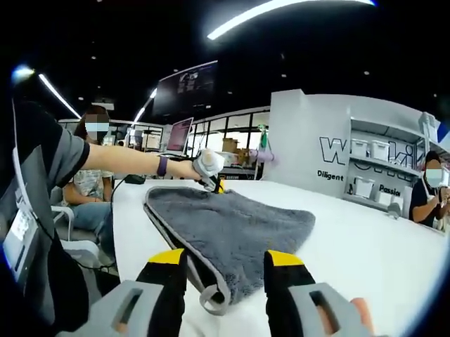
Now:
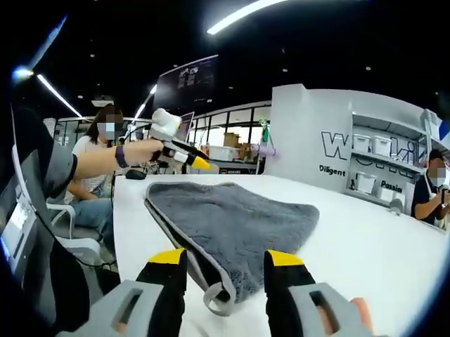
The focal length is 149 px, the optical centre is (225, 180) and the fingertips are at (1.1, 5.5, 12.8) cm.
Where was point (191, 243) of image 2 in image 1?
[189, 248]
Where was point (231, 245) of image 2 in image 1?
[227, 250]
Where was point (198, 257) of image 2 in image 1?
[195, 260]
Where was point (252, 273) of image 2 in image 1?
[247, 276]
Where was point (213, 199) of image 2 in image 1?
[211, 205]
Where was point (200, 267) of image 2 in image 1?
[196, 270]
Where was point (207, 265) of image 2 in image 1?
[204, 268]
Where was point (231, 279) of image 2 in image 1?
[226, 282]
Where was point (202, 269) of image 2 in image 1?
[198, 272]
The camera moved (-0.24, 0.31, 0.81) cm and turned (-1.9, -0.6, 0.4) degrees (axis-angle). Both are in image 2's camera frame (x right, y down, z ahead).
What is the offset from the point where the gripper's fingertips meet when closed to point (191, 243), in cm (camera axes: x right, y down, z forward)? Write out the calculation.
Match in image 1: (189, 248)
Lens distortion: small
Without the rotation = (189, 248) rotated by (1.9, 0.6, -0.4) degrees = (192, 242)
Disparity in x = 192 - 191 = 1 px, too small to triangulate
Estimated depth ≈ 17.5 cm
Right of the camera ≈ -4.4 cm
Down from the camera ≈ 8.1 cm
From the fingertips = (right, down, depth) - fingertips = (-4.4, 8.1, 17.5) - (1.1, 5.5, 12.8) = (-5.5, 2.6, 4.7) cm
Between the fingers? no
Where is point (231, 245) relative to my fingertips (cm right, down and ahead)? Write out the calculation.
Match in image 1: (227, 250)
Lens distortion: small
Without the rotation = (227, 250) rotated by (1.9, 0.6, -0.4) degrees = (229, 244)
Disparity in x = 229 - 231 = -2 px, too small to triangulate
Estimated depth ≈ 18.6 cm
Right of the camera ≈ 0.8 cm
Down from the camera ≈ 8.7 cm
From the fingertips = (right, down, depth) - fingertips = (0.8, 8.7, 18.6) - (1.1, 5.5, 12.8) = (-0.3, 3.2, 5.8) cm
Between the fingers? no
